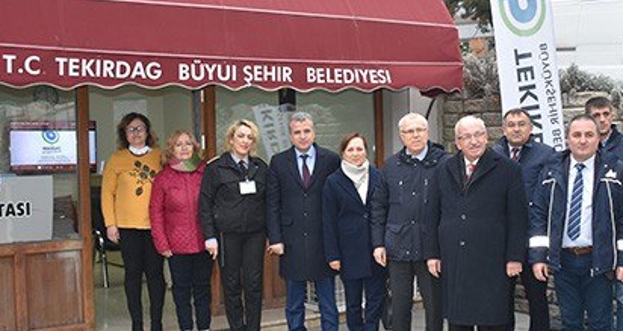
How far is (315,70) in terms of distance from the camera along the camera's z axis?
7.09 m

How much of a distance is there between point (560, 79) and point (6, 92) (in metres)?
4.94

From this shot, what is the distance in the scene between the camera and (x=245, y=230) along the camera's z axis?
650cm

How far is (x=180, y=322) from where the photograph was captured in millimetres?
6821

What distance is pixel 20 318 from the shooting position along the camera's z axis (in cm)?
676

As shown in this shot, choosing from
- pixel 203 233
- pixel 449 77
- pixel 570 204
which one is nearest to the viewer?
pixel 570 204

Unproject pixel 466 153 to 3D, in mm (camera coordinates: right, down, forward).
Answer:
(1008, -79, 5577)

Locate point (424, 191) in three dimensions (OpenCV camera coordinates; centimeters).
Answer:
(78, 18, 594)

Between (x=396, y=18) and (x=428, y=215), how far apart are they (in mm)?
2561

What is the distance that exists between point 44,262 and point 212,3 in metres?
2.44

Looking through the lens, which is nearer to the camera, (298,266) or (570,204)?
(570,204)

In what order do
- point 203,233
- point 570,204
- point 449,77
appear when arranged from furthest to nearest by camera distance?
point 449,77 > point 203,233 > point 570,204

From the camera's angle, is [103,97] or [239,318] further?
[103,97]

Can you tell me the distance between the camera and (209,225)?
6459 millimetres

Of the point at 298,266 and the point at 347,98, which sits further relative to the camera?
the point at 347,98

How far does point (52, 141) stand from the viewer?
7.03 metres

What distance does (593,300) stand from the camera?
536cm

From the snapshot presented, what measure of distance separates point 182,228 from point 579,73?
409 cm

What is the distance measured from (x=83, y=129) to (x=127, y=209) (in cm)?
81

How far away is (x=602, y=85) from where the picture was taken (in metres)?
8.06

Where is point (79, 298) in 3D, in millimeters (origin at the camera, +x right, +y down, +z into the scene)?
(-1887, 1083, 7027)

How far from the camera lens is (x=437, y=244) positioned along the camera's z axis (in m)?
5.77

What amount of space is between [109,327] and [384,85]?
10.3 feet
